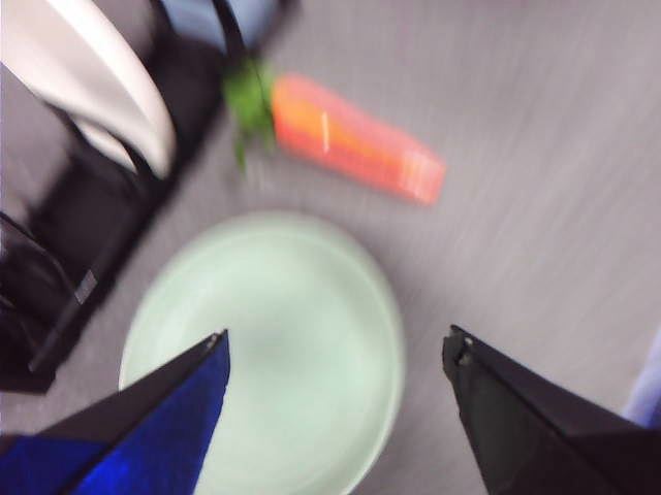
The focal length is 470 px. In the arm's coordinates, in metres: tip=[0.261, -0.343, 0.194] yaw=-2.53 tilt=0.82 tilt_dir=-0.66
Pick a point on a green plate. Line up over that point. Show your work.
Green plate: pixel (262, 350)
Going straight down, the gripper lands at: (430, 404)
Gap right in the image ≈ -0.115 m
Gap up in the image ≈ 0.042 m
Image right, in the arm's axes = (cos(yaw), sin(yaw)) = (cos(-2.53), sin(-2.53)) = (-0.819, -0.574)
Image up, in the arm's axes = (-sin(yaw), cos(yaw)) = (0.574, -0.819)
Move = gap right * image right + gap up * image up = -0.115 * (-0.819, -0.574) + 0.042 * (0.574, -0.819) = (0.118, 0.032) m
Target = tip + move = (0.261, -0.343) + (0.118, 0.032) = (0.379, -0.311) m
Distance to move = sqrt(0.118^2 + 0.032^2) = 0.122 m
Lined up to begin with (within 0.02 m)? 0.122 >= 0.02, so no
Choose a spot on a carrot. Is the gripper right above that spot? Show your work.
Carrot: pixel (356, 140)
Going straight down, the gripper lands at: (430, 404)
Gap right in the image ≈ -0.030 m
Gap up in the image ≈ 0.180 m
Image right, in the arm's axes = (cos(yaw), sin(yaw)) = (cos(-2.53), sin(-2.53)) = (-0.819, -0.574)
Image up, in the arm's axes = (-sin(yaw), cos(yaw)) = (0.574, -0.819)
Move = gap right * image right + gap up * image up = -0.030 * (-0.819, -0.574) + 0.180 * (0.574, -0.819) = (0.128, -0.130) m
Target = tip + move = (0.261, -0.343) + (0.128, -0.130) = (0.389, -0.473) m
Distance to move = sqrt(0.128^2 + (-0.130)^2) = 0.182 m
Lined up (within 0.02 m)? 0.182 >= 0.02, so no
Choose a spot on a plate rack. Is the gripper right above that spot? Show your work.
Plate rack: pixel (93, 217)
Going straight down, the gripper lands at: (430, 404)
Gap right in the image ≈ -0.274 m
Gap up in the image ≈ 0.165 m
Image right, in the arm's axes = (cos(yaw), sin(yaw)) = (cos(-2.53), sin(-2.53)) = (-0.819, -0.574)
Image up, in the arm's axes = (-sin(yaw), cos(yaw)) = (0.574, -0.819)
Move = gap right * image right + gap up * image up = -0.274 * (-0.819, -0.574) + 0.165 * (0.574, -0.819) = (0.319, 0.022) m
Target = tip + move = (0.261, -0.343) + (0.319, 0.022) = (0.580, -0.321) m
Distance to move = sqrt(0.319^2 + 0.022^2) = 0.320 m
Lined up (within 0.02 m)? 0.320 >= 0.02, so no
